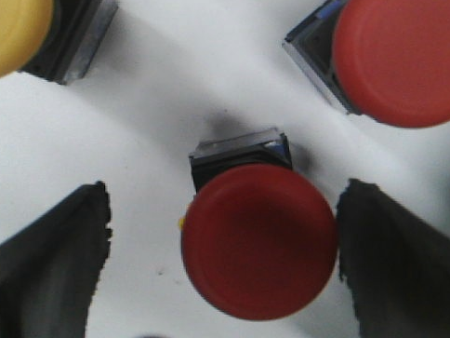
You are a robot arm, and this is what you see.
How wide is the red button at (258, 239), for grasping purposes? (in cm) Format: JSON Answer: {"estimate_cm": 3.7}
If I'm looking through this camera, how far away is the red button at (258, 239)? (in cm) Format: JSON Answer: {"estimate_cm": 10.8}
